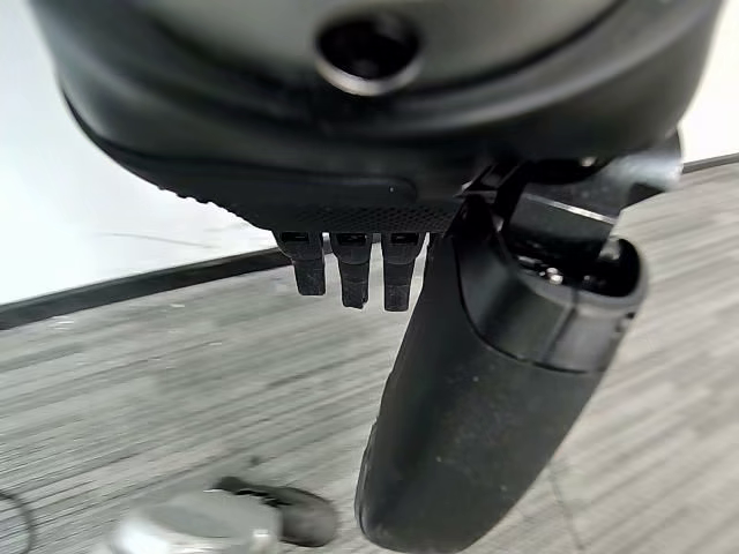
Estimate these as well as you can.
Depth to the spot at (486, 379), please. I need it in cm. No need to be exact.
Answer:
Estimated at 7 cm.
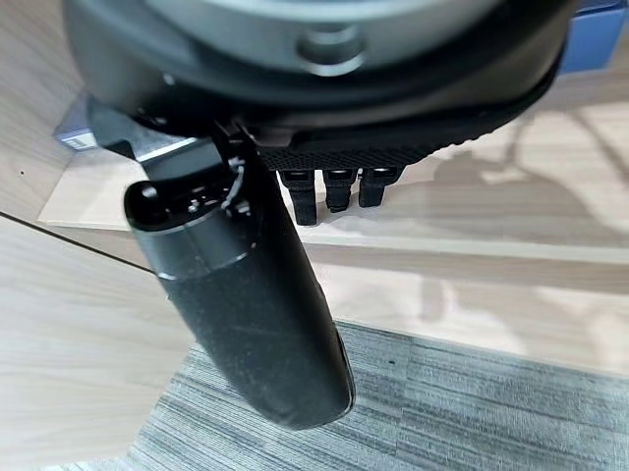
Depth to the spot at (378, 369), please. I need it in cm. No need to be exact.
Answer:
Estimated at 55 cm.
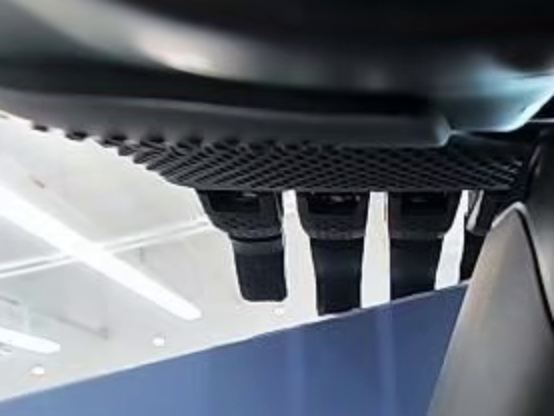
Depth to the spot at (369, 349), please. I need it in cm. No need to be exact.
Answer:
Estimated at 12 cm.
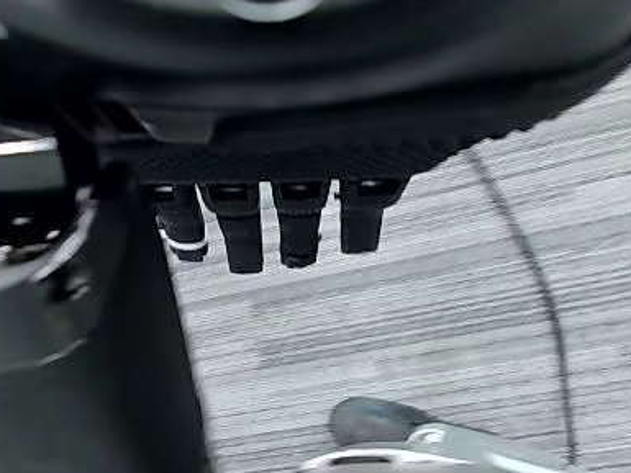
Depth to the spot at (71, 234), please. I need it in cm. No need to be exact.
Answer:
Estimated at 4 cm.
